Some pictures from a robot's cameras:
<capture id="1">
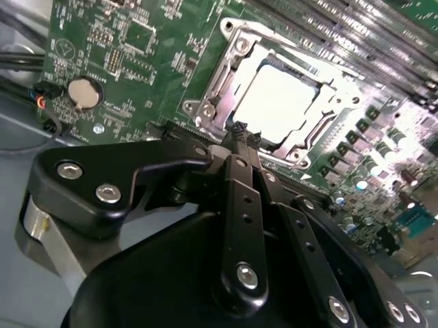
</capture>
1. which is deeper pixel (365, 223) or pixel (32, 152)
Pixel (365, 223) is the farther one.
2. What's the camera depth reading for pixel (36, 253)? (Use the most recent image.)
Its depth is about 7.9 centimeters.
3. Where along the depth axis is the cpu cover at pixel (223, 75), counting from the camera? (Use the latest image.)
Looks like 16.6 centimeters.
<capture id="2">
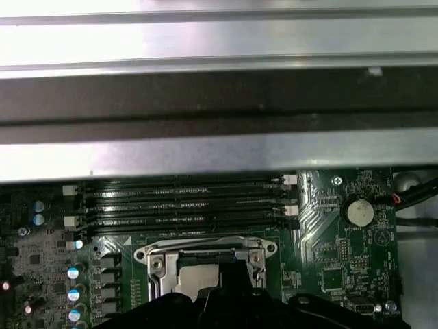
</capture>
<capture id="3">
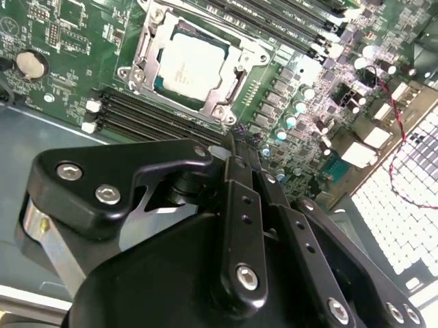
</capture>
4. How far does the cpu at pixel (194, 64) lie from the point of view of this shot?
It's 20.1 centimeters away.
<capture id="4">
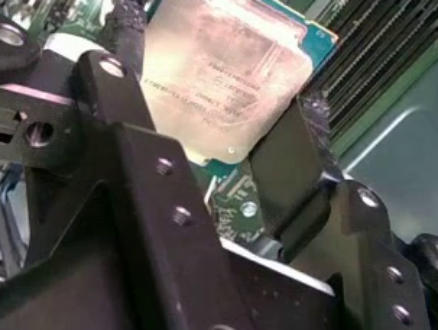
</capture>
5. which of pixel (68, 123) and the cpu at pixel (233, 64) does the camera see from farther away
The cpu at pixel (233, 64) lies farther out.
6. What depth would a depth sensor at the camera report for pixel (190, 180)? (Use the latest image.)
8.7 centimeters from the camera.
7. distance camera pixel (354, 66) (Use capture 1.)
It's about 16.4 centimeters away.
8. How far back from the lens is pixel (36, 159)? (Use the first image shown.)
Roughly 7.1 centimeters.
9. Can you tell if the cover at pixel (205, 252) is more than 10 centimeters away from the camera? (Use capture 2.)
yes
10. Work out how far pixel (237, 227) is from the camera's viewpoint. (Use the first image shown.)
The depth is 7.7 centimeters.
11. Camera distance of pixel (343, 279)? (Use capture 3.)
The camera is 9.3 centimeters from pixel (343, 279).
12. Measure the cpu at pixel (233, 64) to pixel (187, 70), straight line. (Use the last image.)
Around 1.1 centimeters, point to point.
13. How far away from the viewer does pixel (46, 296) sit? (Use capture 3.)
I'd say 12.0 centimeters.
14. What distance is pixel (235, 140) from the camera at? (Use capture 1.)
Around 14.7 centimeters.
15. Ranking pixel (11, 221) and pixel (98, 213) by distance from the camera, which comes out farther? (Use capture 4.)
That's pixel (11, 221).
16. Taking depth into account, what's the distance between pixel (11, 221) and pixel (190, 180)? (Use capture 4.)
They're about 17.0 centimeters apart.
